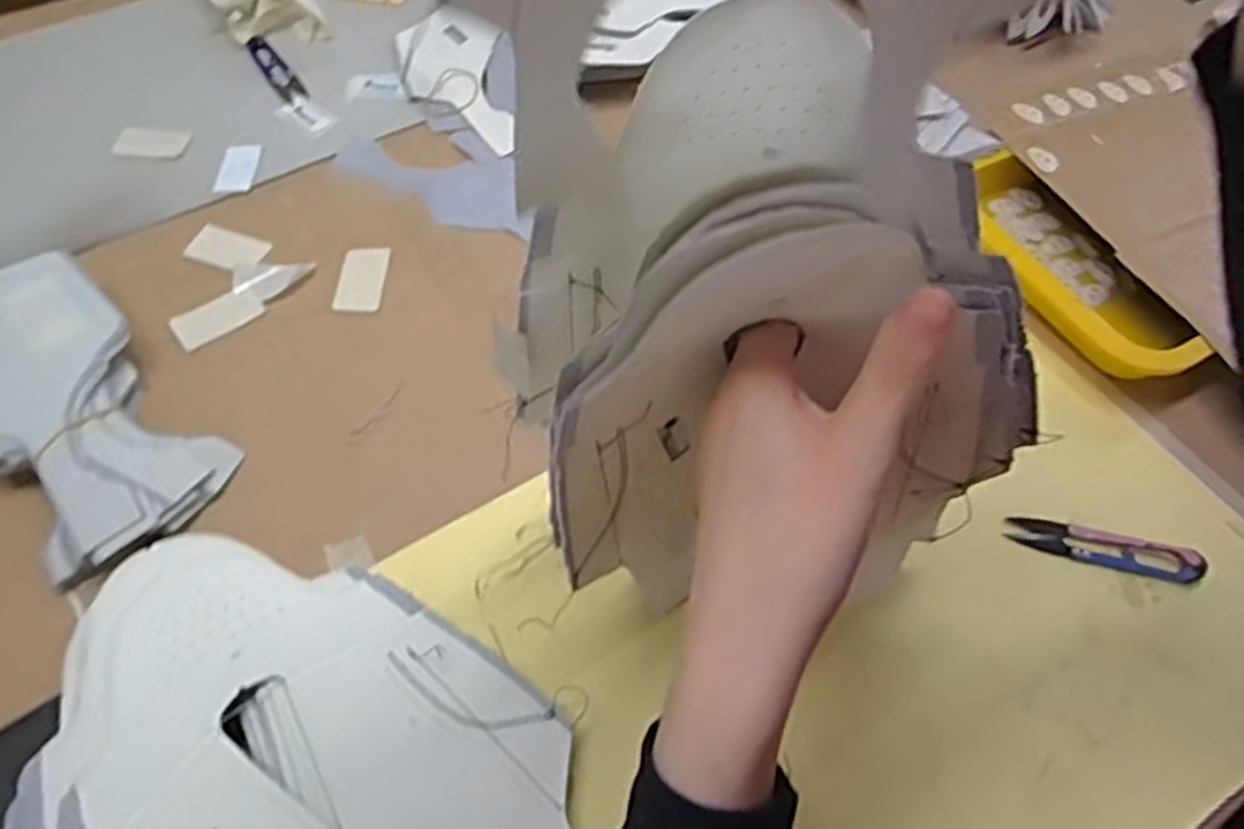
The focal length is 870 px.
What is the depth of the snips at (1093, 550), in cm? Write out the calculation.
Endpoints: (1006, 528), (1207, 570)
True size ~ 11.5 cm
Apparent size = sqrt((1207 - 1006)**2 + (570 - 528)**2) = 205 px
Depth = focal length * true size / apparent size = 870 * 11.5 / 205 = 48.8 cm
